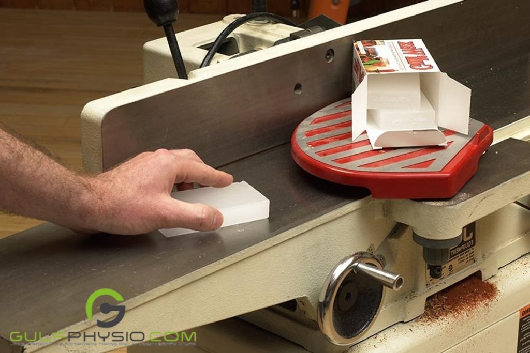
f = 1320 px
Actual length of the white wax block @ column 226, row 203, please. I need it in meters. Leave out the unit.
0.11
